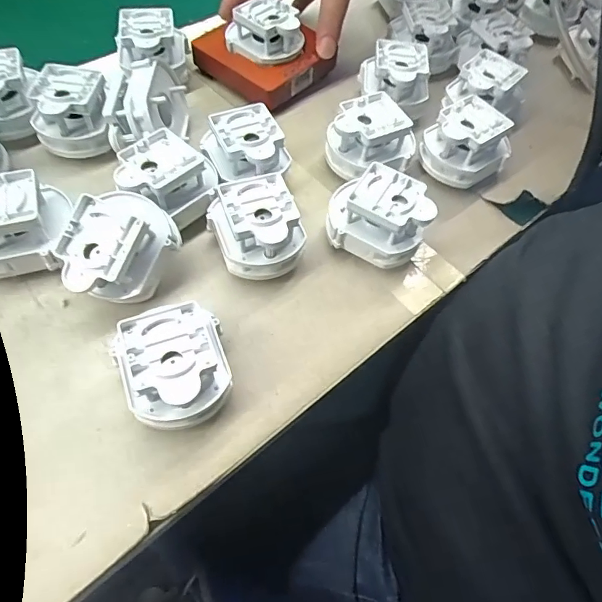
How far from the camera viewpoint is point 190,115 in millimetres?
396

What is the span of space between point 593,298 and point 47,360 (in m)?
0.313

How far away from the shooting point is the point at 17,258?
0.961 feet

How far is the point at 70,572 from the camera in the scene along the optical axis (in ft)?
0.757

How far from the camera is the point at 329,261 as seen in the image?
0.343 metres

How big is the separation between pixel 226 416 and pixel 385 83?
1.017 feet

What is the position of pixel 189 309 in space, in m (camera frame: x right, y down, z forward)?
(-0.063, 0.005, 0.263)

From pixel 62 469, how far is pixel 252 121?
0.257 meters

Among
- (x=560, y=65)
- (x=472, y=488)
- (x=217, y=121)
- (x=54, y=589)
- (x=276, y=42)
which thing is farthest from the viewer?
(x=560, y=65)

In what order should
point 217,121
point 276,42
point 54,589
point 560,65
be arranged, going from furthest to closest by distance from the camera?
point 560,65, point 276,42, point 217,121, point 54,589

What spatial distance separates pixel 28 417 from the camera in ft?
0.898

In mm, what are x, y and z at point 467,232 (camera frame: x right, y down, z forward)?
(132, -54, 371)

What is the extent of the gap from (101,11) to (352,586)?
1.171 meters

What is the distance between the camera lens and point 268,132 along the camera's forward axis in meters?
0.338

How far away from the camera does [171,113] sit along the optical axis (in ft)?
1.219

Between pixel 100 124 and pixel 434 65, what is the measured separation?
311 mm

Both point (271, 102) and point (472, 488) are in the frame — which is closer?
point (472, 488)

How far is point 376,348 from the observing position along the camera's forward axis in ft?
1.022

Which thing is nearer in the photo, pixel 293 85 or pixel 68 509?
pixel 68 509

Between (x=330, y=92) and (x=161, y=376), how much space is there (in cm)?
32.8

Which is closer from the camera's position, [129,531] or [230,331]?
[129,531]

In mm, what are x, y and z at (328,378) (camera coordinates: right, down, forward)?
(18, 50, 298)

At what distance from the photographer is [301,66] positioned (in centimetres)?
41.7
